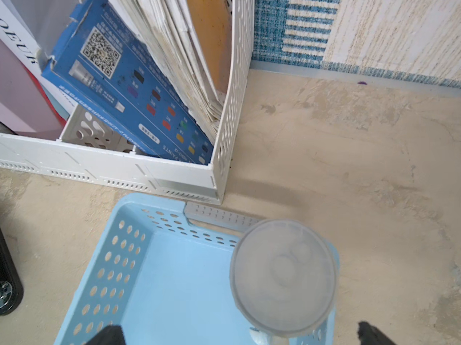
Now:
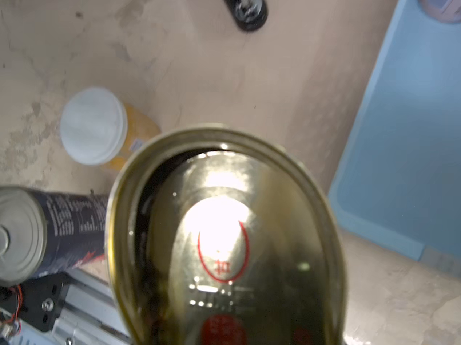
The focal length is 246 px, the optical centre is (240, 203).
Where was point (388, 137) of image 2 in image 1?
out of view
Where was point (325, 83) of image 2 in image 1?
out of view
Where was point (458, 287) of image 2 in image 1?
out of view
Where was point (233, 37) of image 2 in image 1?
out of view
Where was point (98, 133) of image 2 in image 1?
out of view
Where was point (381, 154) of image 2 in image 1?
out of view
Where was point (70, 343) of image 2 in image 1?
out of view
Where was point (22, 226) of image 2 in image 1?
out of view
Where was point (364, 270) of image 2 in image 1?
out of view
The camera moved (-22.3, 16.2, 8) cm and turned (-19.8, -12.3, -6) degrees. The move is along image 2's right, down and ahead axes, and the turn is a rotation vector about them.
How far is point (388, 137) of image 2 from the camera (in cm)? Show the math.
In image 1: out of view, so can't triangulate
Depth by eye: about 23.9 cm
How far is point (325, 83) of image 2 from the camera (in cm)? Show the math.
In image 1: out of view, so can't triangulate
Depth by eye: about 25.7 cm
